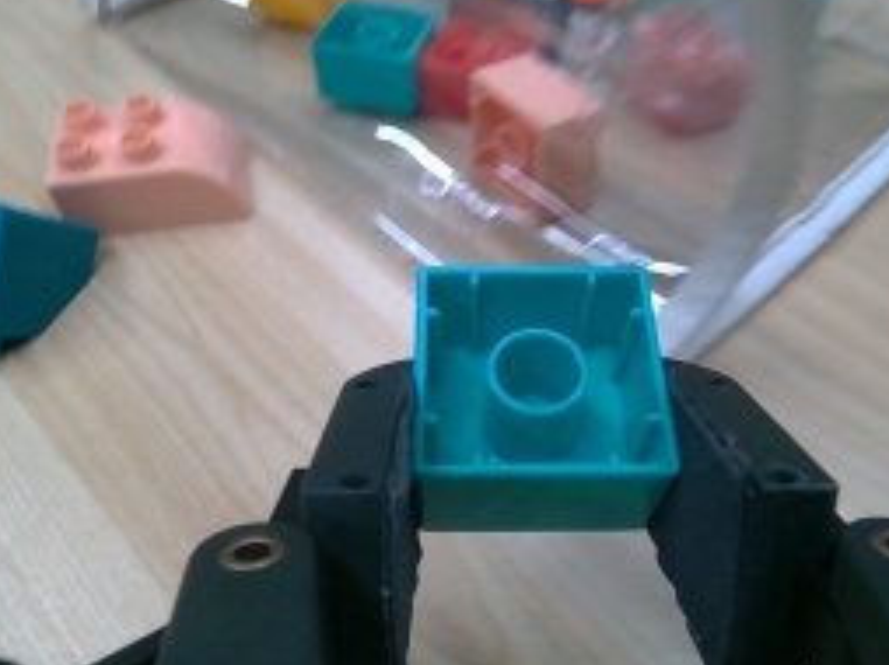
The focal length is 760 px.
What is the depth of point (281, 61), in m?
0.258
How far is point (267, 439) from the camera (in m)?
0.166
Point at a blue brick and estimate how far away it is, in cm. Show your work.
Location: (372, 40)
Edge pixels: (312, 44), (415, 65)
Size in the image = √((415 - 312)² + (65 - 44)²) = 105 px
True size ≈ 3.2 cm
Distance = focal length × true size / size in the image = 760 × 3.2 / 105 = 23.2 cm
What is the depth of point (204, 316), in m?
0.187
